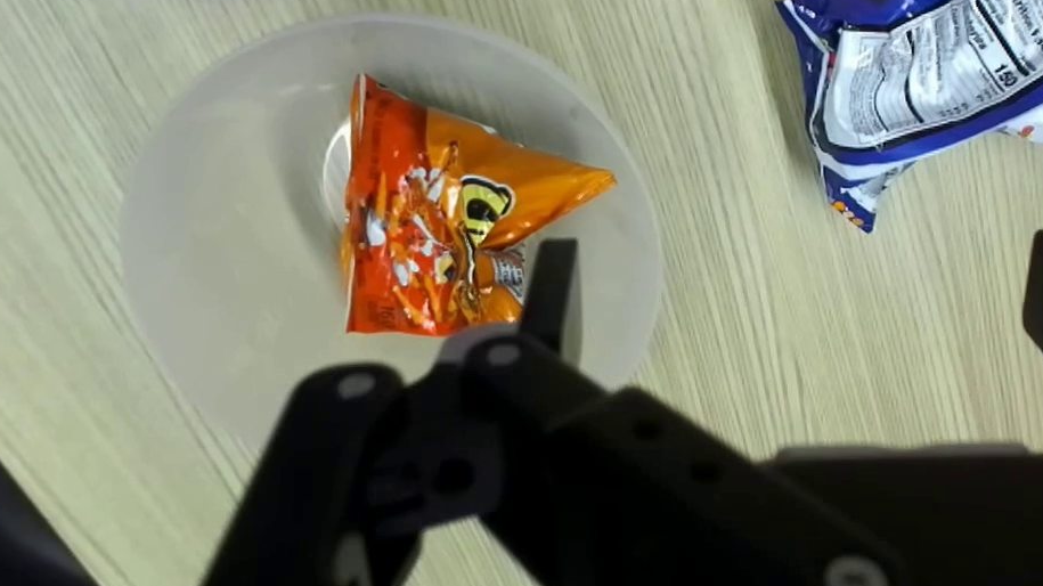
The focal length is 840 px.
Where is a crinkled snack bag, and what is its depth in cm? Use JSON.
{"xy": [455, 193], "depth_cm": 33.3}
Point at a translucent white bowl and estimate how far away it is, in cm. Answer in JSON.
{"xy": [227, 227], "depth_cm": 35.4}
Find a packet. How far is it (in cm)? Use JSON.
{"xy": [952, 62], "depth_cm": 34.2}
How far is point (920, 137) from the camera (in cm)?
34.5
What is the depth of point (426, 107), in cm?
35.9
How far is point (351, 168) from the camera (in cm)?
35.0
